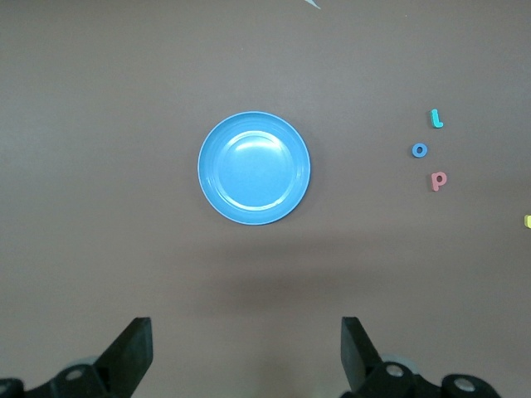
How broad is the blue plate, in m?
~0.197m.
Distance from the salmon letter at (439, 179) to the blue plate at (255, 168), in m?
~0.325m.
